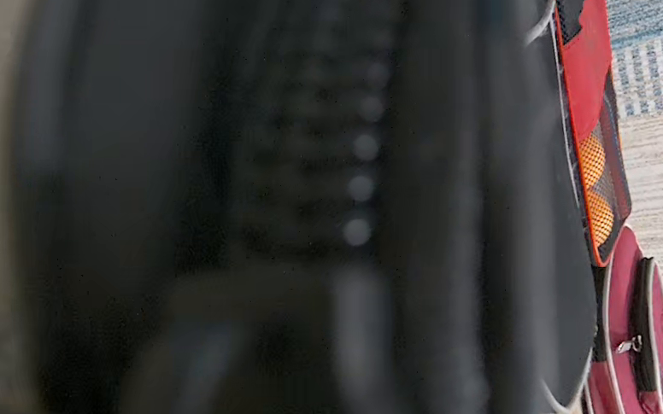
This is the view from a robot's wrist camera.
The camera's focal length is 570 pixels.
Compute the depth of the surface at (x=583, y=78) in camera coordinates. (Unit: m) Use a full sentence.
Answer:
The depth of the surface at (x=583, y=78) is 0.357 m.
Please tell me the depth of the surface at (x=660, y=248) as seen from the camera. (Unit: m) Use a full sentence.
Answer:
In this image, the depth of the surface at (x=660, y=248) is roughly 0.590 m.
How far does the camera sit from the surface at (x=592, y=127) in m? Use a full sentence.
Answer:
Relative to the camera, the surface at (x=592, y=127) sits at a depth of 0.365 m.
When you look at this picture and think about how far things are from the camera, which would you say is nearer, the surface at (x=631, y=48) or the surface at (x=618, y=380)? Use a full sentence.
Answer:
From the camera's viewpoint, the closer of the surface at (x=631, y=48) and the surface at (x=618, y=380) is the surface at (x=618, y=380).
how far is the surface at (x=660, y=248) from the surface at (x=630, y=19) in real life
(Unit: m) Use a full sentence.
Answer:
The 3D distance between the surface at (x=630, y=19) and the surface at (x=660, y=248) comes to 0.229 m.
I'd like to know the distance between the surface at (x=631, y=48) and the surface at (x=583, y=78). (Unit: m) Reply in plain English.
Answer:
Straight-line distance, the surface at (x=631, y=48) to the surface at (x=583, y=78): 0.247 m.
